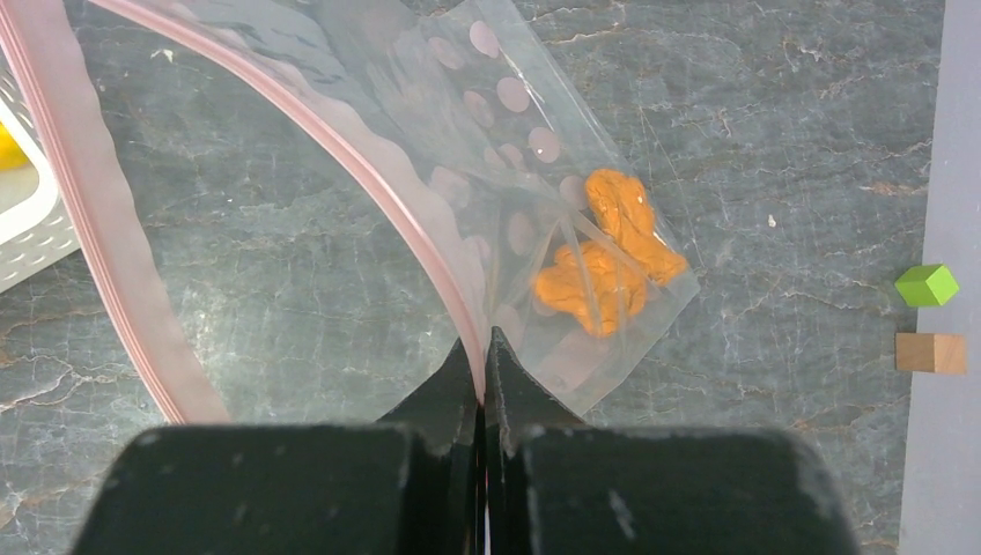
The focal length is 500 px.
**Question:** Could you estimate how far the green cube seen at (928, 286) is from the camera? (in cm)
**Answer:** About 38.3 cm.

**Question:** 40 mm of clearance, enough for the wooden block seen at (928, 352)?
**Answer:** Yes.

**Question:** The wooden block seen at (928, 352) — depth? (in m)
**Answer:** About 0.377 m.

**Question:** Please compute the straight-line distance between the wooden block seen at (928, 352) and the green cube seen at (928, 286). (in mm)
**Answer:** About 51 mm.

